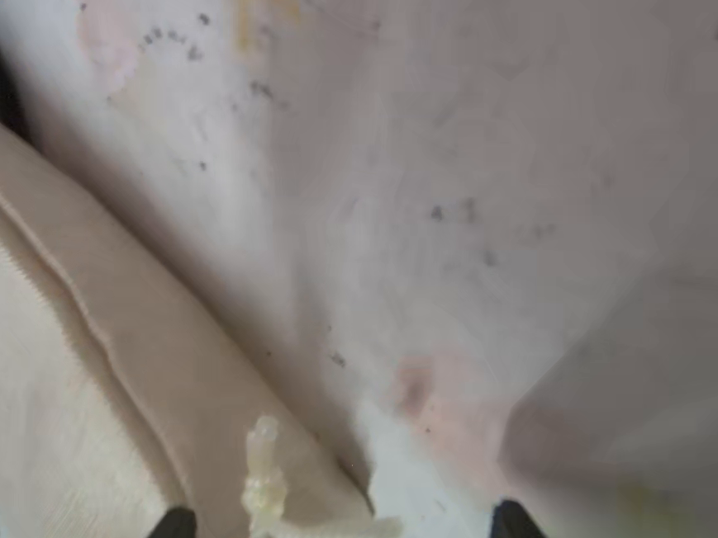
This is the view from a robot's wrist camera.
distance camera to the spot at column 118, row 95: 5.9in.
farther from lens, the spot at column 156, row 175 or the spot at column 468, row 536: The spot at column 156, row 175.
the spot at column 94, row 299 distance from lens: 5.5in.
depth at the spot at column 204, row 191: 5.6in.
3D distance between the spot at column 94, row 299 and the spot at column 555, row 440: 4.3in.
depth to the spot at column 555, row 440: 3.7in.
the spot at column 11, row 148 camera depth: 6.9in.
